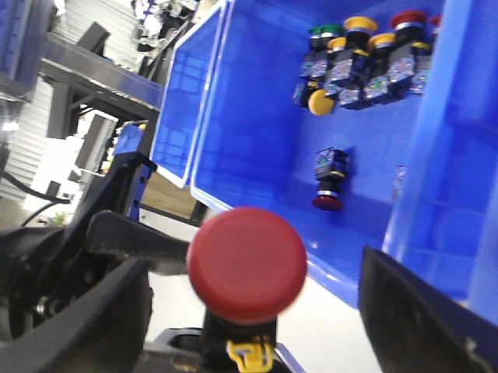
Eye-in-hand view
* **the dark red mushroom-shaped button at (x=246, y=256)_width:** 36 millimetres.
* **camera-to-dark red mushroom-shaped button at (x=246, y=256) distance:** 117 millimetres.
